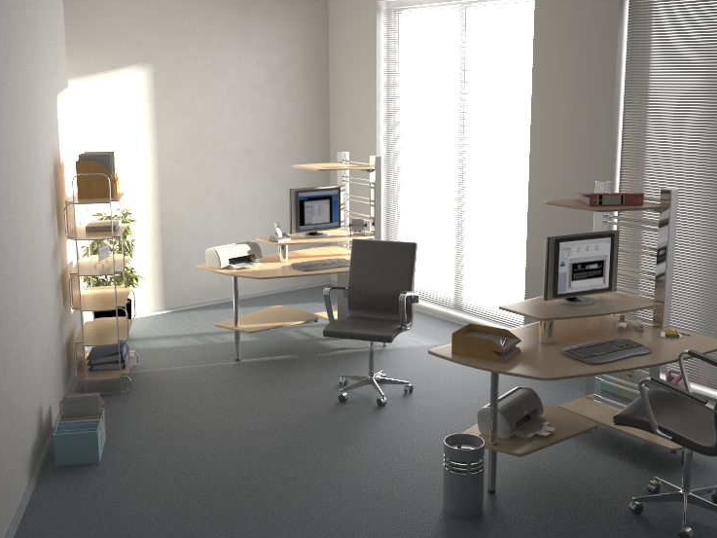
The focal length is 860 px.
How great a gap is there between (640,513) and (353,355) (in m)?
2.99

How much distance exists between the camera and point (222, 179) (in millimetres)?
8429

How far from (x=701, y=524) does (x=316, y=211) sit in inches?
155

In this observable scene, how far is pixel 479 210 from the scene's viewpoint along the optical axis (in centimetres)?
772

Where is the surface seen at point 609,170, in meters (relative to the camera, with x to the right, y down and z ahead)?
(1.85, -0.72, 6.32)

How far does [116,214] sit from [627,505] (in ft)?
17.0

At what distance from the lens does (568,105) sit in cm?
653

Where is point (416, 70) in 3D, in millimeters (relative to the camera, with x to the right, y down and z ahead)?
(555, -1887, 8141)

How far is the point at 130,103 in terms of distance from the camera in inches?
305

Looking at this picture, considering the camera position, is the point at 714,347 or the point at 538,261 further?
the point at 538,261

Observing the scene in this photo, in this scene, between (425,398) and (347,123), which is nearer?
(425,398)

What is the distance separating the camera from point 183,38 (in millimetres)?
7936

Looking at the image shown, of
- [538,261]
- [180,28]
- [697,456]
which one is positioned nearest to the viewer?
[697,456]

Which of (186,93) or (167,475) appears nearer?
(167,475)

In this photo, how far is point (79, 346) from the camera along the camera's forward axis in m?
6.29

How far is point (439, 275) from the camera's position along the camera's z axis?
8.28m

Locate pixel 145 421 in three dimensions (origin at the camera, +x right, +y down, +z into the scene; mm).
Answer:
(-1390, 995, 5678)

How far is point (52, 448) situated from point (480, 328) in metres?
2.68

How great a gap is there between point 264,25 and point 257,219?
1.92m

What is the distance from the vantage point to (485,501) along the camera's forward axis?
15.1 ft

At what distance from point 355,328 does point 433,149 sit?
284 centimetres

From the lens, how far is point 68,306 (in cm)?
629

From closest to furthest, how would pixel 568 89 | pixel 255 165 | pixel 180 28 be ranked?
pixel 568 89, pixel 180 28, pixel 255 165
